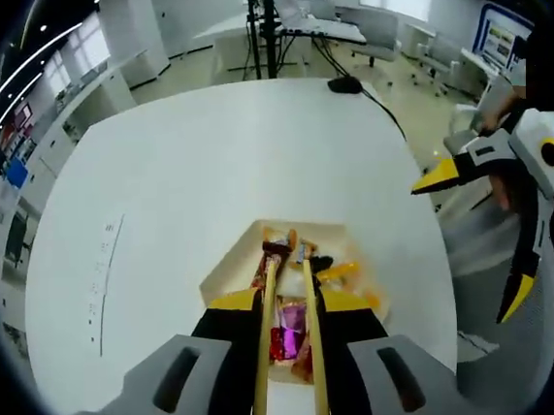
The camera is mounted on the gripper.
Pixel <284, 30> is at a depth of 43 cm.
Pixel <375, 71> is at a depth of 207 cm.
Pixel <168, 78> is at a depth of 270 cm.
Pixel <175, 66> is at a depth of 306 cm.
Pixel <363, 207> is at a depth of 29 cm.
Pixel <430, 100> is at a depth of 172 cm.
